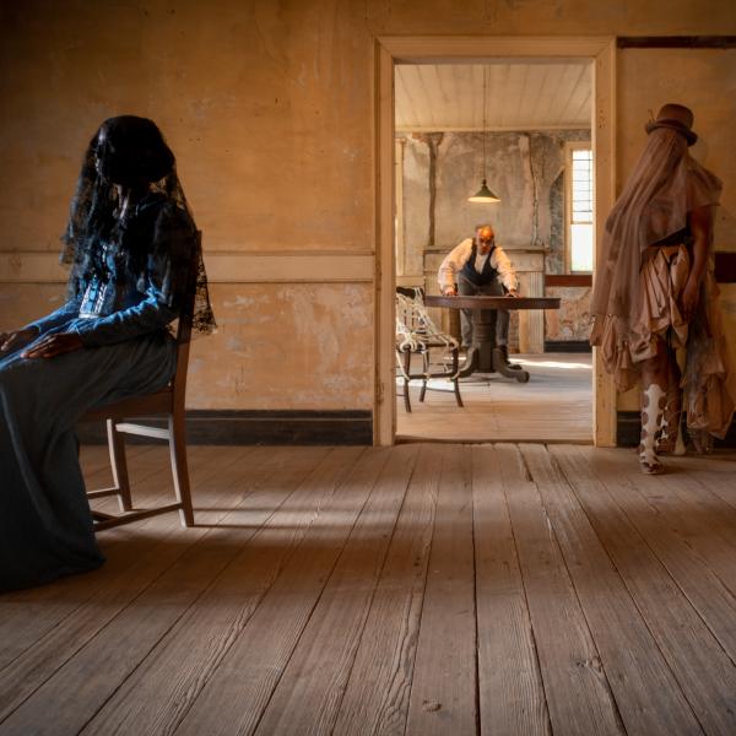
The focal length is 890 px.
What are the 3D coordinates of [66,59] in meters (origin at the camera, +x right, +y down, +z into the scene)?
(-1.71, -1.75, 5.04)

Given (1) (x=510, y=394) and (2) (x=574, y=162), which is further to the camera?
(2) (x=574, y=162)

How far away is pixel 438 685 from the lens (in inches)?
70.2

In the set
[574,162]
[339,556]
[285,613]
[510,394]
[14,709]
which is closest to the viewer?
[14,709]

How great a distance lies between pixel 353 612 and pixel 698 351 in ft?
8.95

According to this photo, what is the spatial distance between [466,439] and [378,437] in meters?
0.52

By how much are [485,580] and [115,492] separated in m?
1.52

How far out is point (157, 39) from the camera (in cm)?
500

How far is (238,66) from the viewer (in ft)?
16.4

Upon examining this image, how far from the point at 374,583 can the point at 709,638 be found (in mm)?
889

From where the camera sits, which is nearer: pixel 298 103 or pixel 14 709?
pixel 14 709

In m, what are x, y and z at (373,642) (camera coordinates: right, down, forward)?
(0.01, 0.63, 2.03)

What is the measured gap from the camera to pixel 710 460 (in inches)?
179

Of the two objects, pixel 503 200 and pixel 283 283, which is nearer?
pixel 283 283

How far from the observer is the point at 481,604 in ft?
7.54

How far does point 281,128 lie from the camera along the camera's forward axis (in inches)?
197

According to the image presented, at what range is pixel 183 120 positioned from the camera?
198 inches

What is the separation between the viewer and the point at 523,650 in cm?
197

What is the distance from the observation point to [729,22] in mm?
4781

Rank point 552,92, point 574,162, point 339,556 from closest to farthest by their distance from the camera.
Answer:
point 339,556
point 552,92
point 574,162

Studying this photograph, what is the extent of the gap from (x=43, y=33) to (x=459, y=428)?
3.40 m

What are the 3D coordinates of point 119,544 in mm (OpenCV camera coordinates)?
(-820, 581, 2924)

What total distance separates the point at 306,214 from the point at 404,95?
21.5ft
